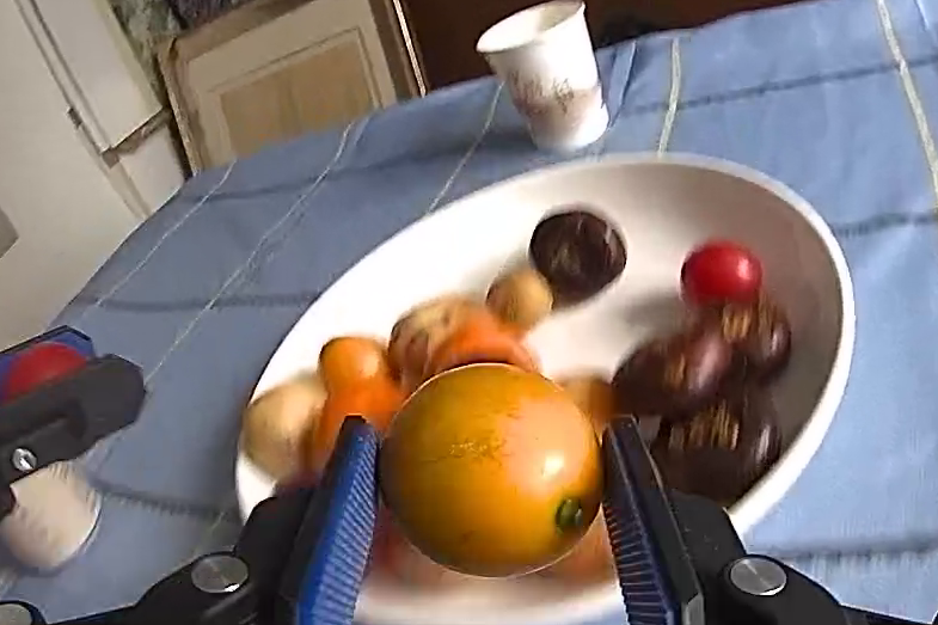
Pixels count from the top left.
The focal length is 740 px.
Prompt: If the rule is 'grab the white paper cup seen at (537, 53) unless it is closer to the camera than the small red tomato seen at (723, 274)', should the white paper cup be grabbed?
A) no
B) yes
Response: B

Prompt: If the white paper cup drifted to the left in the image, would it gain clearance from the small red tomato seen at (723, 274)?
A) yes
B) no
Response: A

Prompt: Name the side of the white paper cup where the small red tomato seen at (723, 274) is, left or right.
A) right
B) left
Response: A

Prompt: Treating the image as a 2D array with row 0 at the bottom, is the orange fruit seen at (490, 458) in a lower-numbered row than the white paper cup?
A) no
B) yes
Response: B

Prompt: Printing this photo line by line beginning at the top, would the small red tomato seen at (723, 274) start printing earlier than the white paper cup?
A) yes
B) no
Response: B

